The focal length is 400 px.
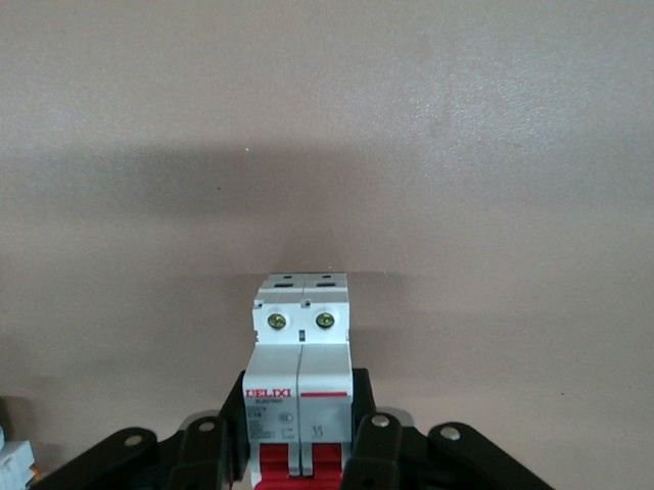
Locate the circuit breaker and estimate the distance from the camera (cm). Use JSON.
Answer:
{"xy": [299, 387], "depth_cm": 13.0}

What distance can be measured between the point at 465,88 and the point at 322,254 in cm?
9.4

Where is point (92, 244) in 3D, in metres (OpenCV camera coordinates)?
(-0.112, -0.001, 0.186)

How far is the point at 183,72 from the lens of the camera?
16.6cm

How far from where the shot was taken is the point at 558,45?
0.16 meters

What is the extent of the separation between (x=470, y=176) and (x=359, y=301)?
76 millimetres

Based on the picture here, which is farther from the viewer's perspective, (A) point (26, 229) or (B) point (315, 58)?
(A) point (26, 229)

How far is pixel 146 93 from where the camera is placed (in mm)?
168

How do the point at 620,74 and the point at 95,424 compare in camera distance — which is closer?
the point at 620,74

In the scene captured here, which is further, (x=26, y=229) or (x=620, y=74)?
(x=26, y=229)

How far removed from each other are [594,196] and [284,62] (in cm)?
14.7

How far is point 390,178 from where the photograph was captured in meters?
0.17

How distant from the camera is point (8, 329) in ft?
0.65

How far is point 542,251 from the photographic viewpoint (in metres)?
0.18

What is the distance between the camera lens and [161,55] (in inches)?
6.46

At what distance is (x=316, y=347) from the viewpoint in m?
0.15

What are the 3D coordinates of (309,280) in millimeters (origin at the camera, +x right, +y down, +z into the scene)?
(-9, 15, 176)

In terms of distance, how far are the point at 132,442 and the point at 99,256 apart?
11.0cm
